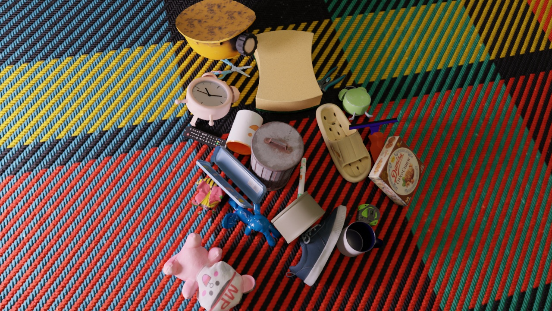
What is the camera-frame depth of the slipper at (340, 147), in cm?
116.3
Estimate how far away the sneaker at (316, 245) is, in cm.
104.3
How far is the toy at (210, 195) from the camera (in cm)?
107.5
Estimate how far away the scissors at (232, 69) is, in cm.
124.6
